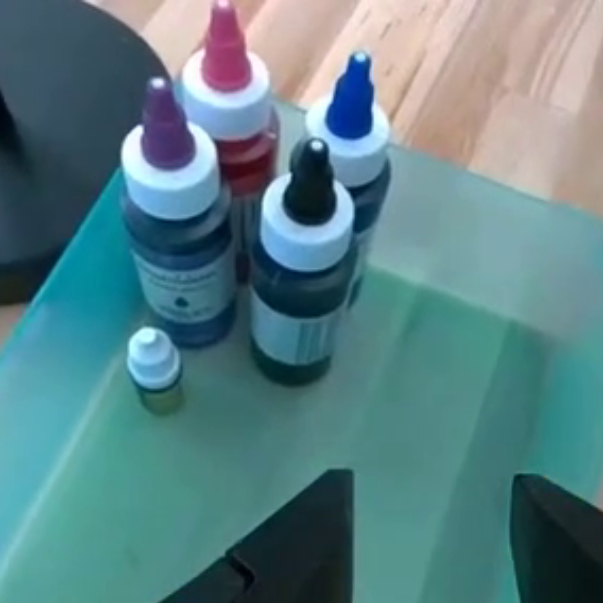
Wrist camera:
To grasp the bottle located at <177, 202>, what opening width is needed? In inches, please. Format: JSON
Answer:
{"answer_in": 1.3}
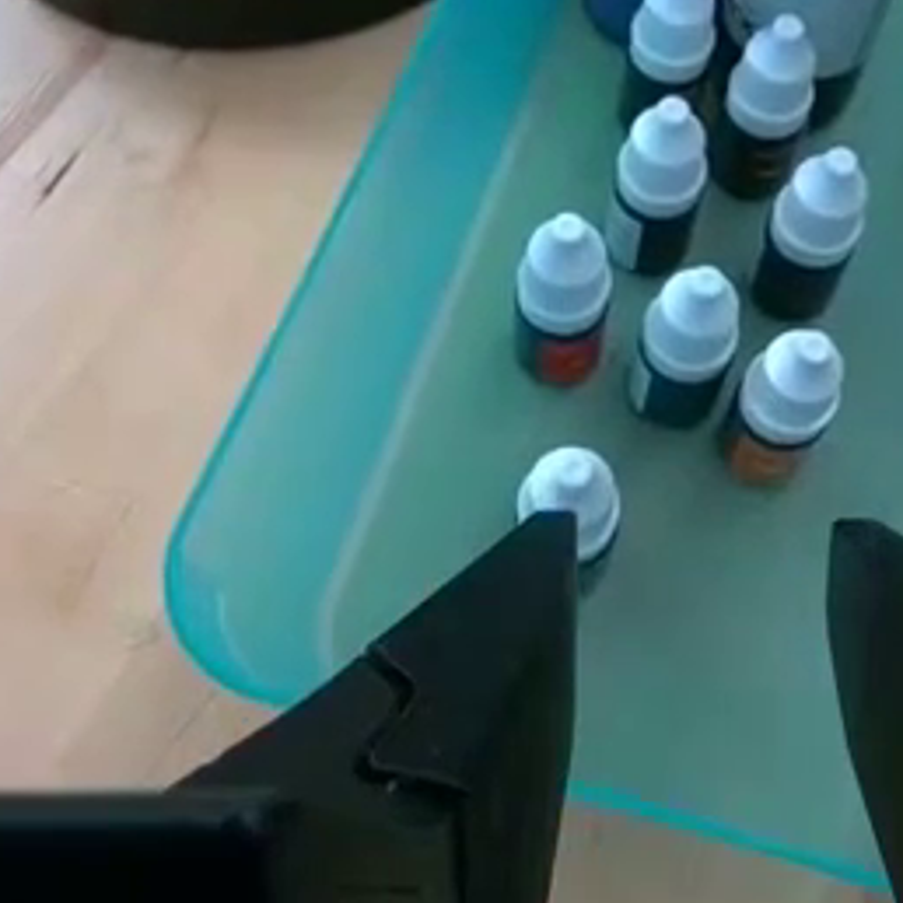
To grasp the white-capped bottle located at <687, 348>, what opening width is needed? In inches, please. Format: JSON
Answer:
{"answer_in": 0.7}
